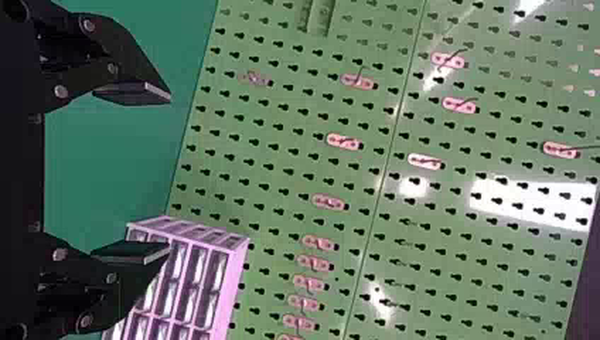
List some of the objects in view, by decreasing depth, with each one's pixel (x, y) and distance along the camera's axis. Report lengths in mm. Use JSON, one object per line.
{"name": "pink pegboard hook", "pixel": [310, 241], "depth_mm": 737}
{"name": "pink pegboard hook", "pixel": [324, 201], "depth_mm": 737}
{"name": "pink pegboard hook", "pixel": [357, 81], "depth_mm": 736}
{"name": "pink pegboard hook", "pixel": [289, 320], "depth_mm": 735}
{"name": "pink pegboard hook", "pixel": [296, 301], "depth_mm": 735}
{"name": "pink pegboard hook", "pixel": [333, 139], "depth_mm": 735}
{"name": "pink pegboard hook", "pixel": [313, 285], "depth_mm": 734}
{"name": "pink pegboard hook", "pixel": [317, 264], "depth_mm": 733}
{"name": "green metal pegboard", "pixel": [382, 163], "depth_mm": 730}
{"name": "pink pegboard hook", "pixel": [419, 160], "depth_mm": 728}
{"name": "pink pegboard hook", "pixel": [442, 60], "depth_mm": 727}
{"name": "pink pegboard hook", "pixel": [467, 106], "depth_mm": 724}
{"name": "pink pegboard hook", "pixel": [554, 149], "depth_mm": 713}
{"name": "pink storage rack", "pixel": [193, 296], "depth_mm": 588}

